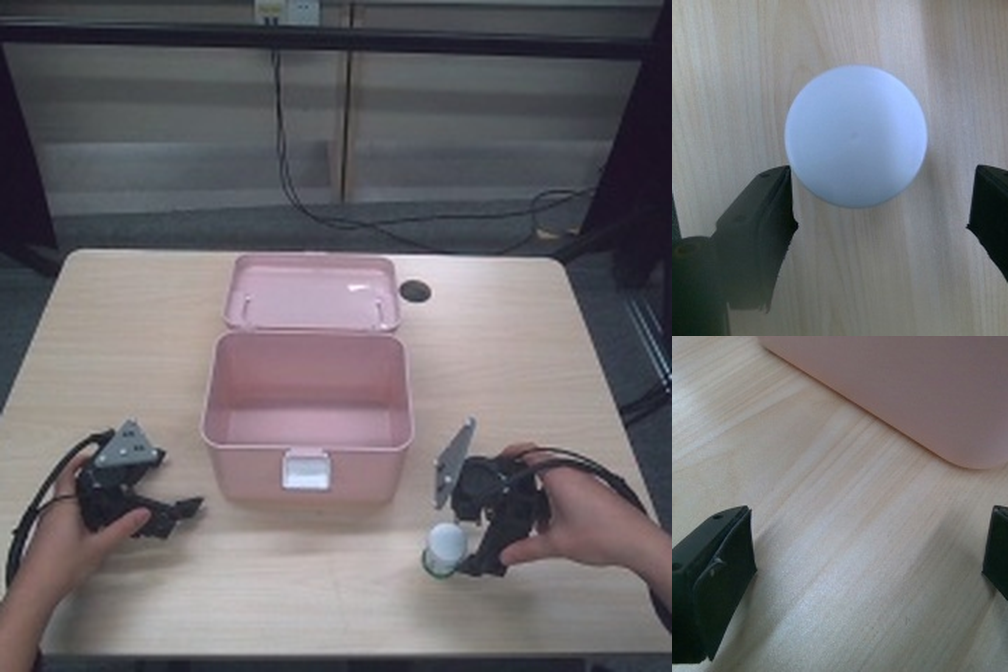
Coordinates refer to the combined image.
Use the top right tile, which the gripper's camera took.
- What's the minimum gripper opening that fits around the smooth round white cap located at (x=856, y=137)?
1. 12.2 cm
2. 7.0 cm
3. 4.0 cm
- 3
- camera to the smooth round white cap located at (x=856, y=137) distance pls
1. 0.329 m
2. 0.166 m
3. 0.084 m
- 3
